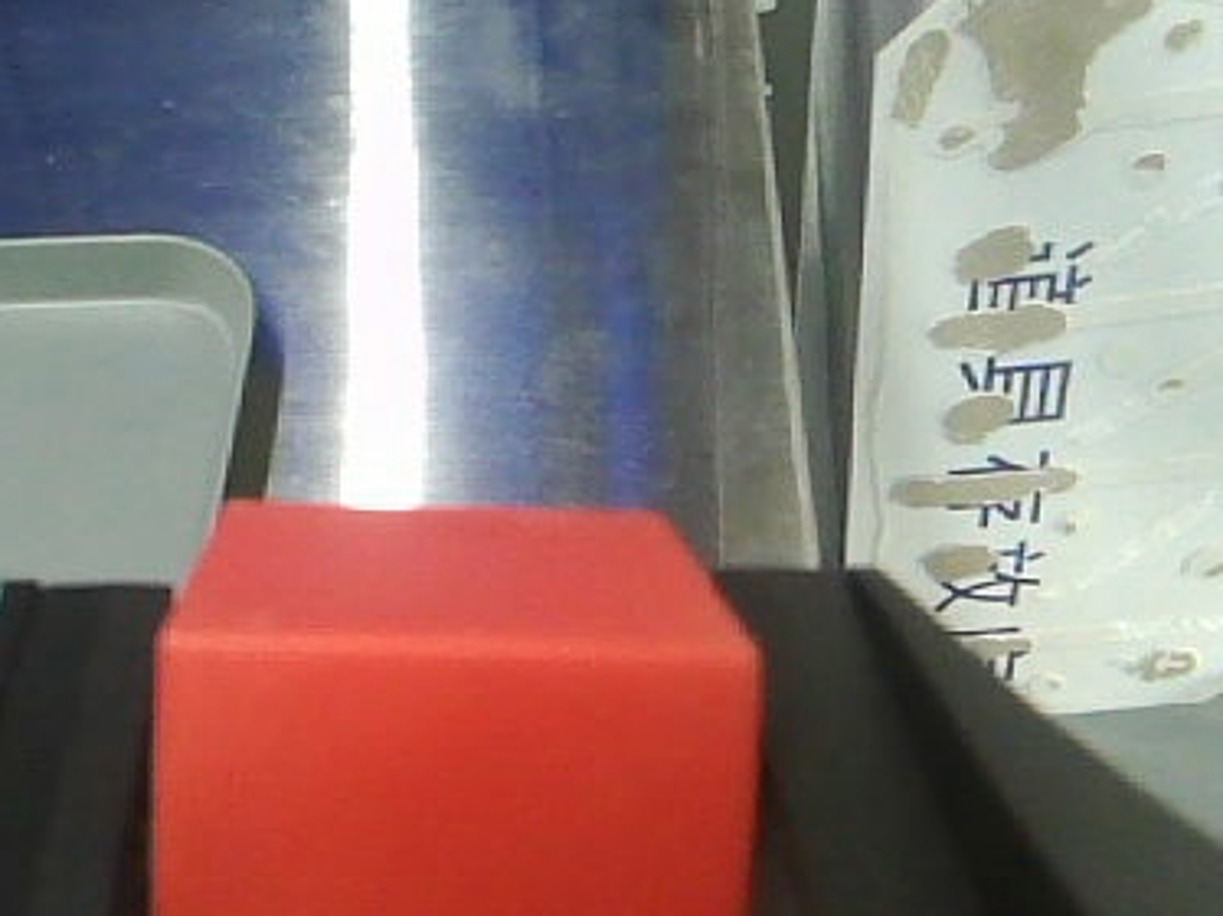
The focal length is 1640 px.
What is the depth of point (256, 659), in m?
0.085
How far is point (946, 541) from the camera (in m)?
1.018
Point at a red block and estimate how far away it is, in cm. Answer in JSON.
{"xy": [443, 806], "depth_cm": 8.6}
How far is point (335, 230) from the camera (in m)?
0.437
